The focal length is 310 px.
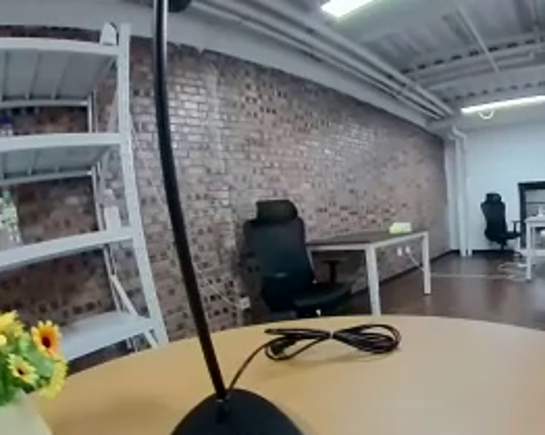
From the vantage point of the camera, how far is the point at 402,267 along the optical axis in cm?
420.0

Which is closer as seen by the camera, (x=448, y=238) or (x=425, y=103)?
(x=425, y=103)

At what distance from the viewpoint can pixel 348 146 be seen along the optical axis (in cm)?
361.7

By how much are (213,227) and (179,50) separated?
1.361m

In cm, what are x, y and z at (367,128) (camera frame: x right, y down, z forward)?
(112.7, -116.1, 390.2)

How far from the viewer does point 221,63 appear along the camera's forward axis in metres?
2.666

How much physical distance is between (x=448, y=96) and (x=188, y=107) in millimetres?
4435

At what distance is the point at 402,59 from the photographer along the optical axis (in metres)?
3.917

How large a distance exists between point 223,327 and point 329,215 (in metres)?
1.587

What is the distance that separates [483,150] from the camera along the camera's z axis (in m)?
4.875

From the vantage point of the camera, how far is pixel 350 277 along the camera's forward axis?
3.457 meters

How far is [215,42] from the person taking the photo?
2.612m

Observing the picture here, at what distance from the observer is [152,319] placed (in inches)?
58.43

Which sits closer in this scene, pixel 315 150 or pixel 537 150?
pixel 315 150

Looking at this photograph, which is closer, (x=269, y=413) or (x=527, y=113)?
(x=269, y=413)

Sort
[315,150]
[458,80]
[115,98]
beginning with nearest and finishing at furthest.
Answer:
1. [115,98]
2. [315,150]
3. [458,80]

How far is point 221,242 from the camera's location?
249.5cm

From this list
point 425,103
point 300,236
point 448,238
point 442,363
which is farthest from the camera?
point 448,238

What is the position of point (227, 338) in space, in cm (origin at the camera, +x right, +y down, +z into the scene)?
(-9.0, 21.6, 56.5)

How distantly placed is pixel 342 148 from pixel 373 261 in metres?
1.609

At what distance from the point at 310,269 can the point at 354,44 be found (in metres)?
2.187

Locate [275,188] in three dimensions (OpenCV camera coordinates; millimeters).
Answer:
(25, -257, 2886)

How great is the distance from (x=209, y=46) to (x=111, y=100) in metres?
0.903
